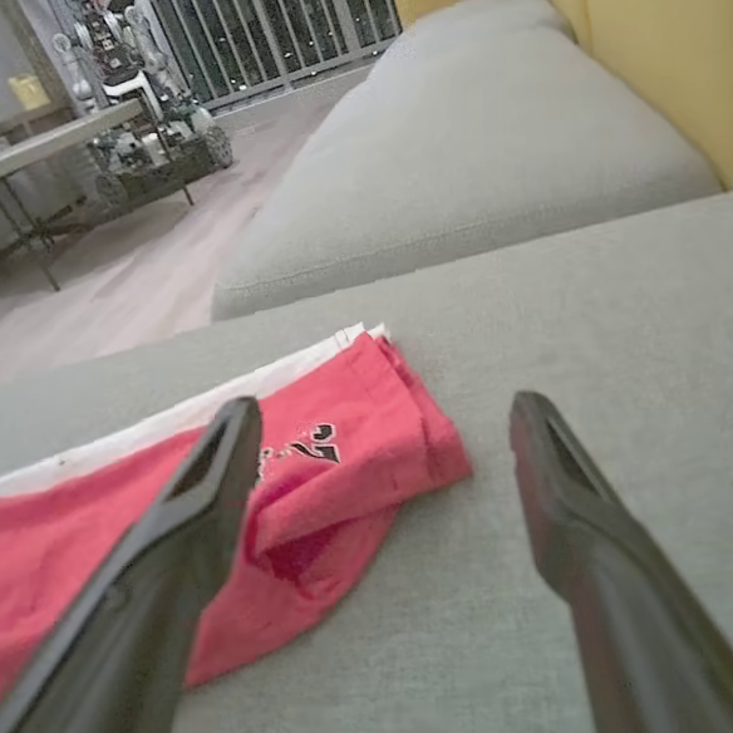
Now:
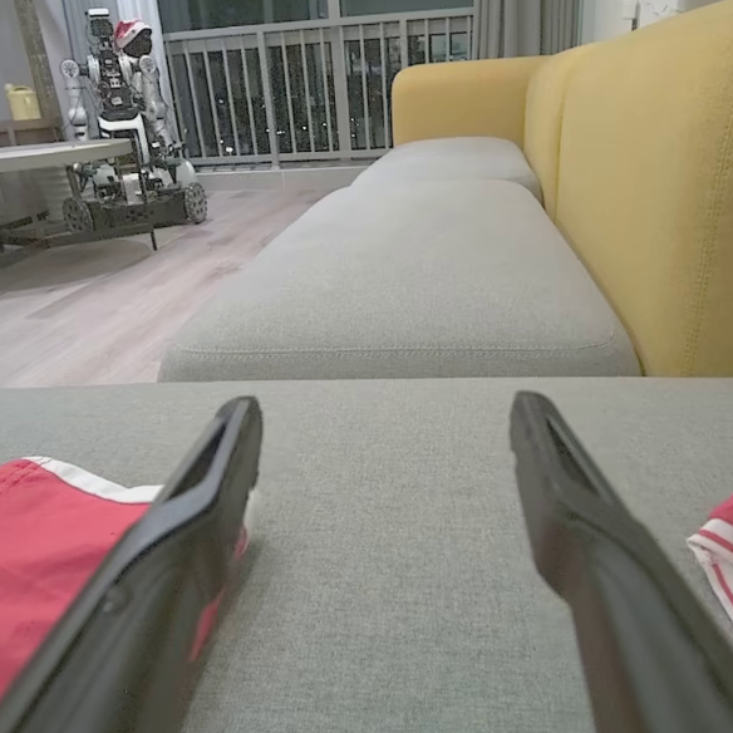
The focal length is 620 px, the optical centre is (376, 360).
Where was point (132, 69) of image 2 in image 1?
[120, 25]
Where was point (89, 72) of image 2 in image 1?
[80, 40]
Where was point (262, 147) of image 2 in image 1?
[271, 71]
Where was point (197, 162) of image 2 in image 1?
[211, 106]
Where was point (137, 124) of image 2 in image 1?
[141, 82]
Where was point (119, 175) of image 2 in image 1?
[139, 139]
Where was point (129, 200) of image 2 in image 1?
[155, 161]
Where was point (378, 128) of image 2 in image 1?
[384, 18]
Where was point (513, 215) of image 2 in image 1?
[545, 61]
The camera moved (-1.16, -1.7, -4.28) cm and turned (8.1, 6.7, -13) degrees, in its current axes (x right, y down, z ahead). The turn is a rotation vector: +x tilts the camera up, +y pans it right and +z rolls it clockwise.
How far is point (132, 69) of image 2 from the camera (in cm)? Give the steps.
In image 1: (120, 25)
Lens distortion: small
Without the rotation = (120, 25) rotated by (-8.1, -6.7, 13) degrees = (125, 63)
Parallax in x = 125 - 132 = -7 px, too small to triangulate
Depth ≈ 293.0 cm
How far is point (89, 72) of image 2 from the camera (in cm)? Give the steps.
In image 1: (80, 40)
Lens distortion: small
Without the rotation = (80, 40) rotated by (-8.1, -6.7, 13) degrees = (81, 65)
Parallax in x = 81 - 89 = -8 px, too small to triangulate
Depth ≈ 281.2 cm
